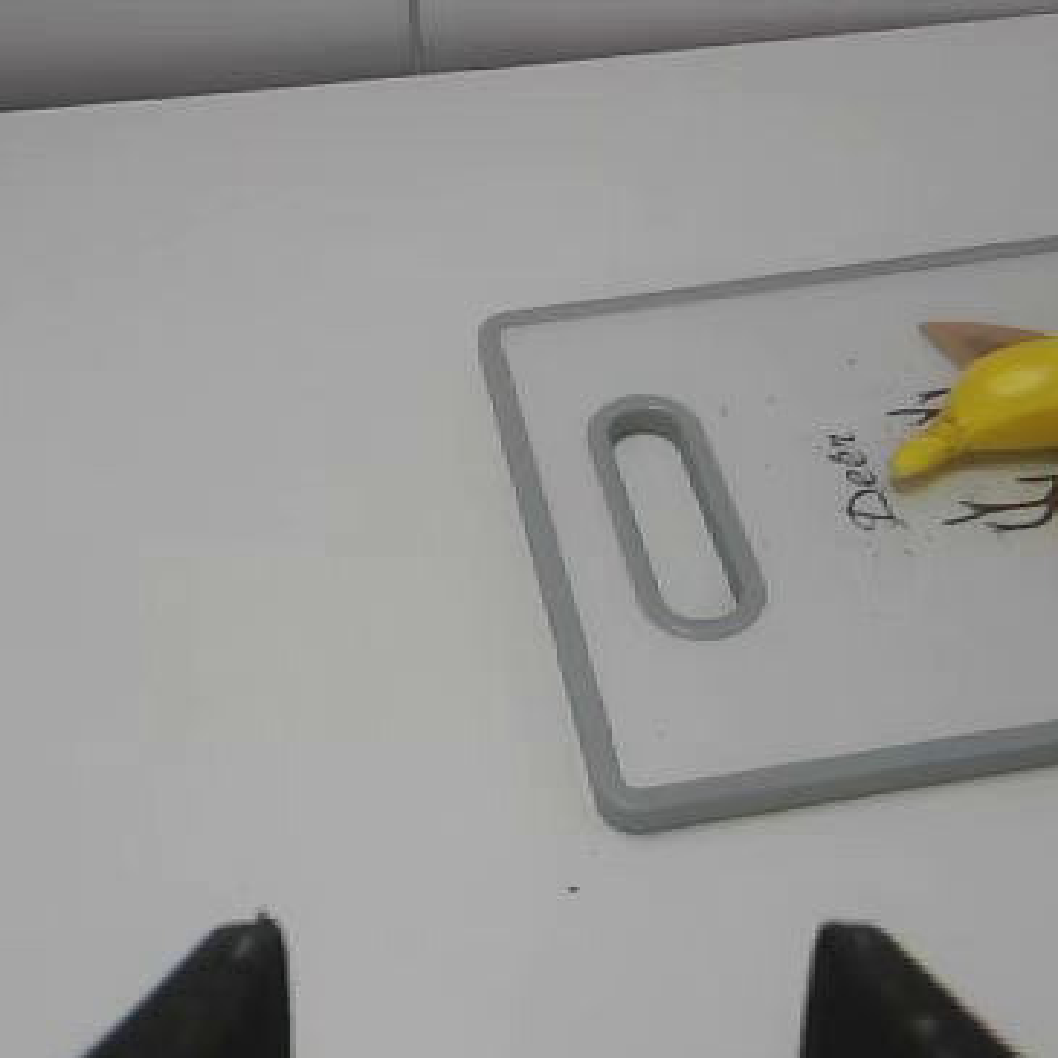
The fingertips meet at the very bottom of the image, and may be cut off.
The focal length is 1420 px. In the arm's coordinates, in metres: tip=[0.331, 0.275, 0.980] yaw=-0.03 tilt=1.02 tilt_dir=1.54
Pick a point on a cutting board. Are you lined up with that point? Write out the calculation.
Cutting board: pixel (784, 636)
Going straight down, the gripper lands: below the image
Offset right in the image ≈ 0.076 m
Offset up in the image ≈ 0.223 m
Image right, in the arm's axes = (cos(yaw), sin(yaw)) = (cos(-0.03), sin(-0.03)) = (1.000, -0.030)
Image up, in the arm's axes = (-sin(yaw), cos(yaw)) = (0.030, 1.000)
Move = offset right * image right + offset up * image up = 0.076 * (1.000, -0.030) + 0.223 * (0.030, 1.000) = (0.083, 0.221) m
Goal = tip + move = (0.331, 0.275) + (0.083, 0.221) = (0.414, 0.496) m
Distance to move = sqrt(0.083^2 + 0.221^2) = 0.236 m
Lined up (within 0.02 m)? 0.236 >= 0.02, so no
